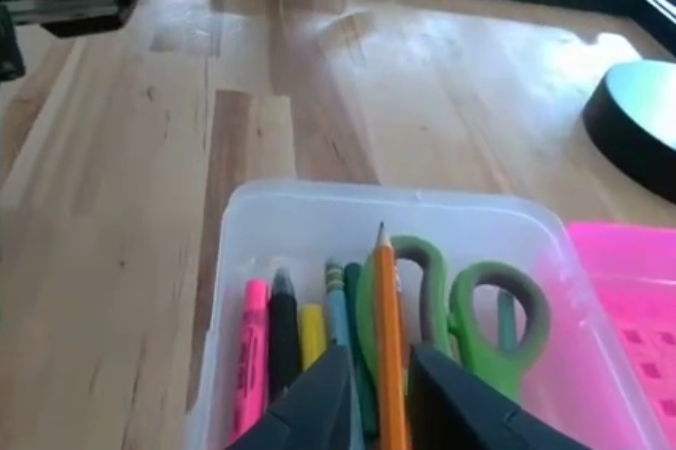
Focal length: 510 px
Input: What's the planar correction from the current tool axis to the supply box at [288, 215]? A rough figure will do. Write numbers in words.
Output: left three centimetres, then up one centimetre
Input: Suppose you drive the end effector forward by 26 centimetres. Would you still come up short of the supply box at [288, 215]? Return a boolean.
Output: false
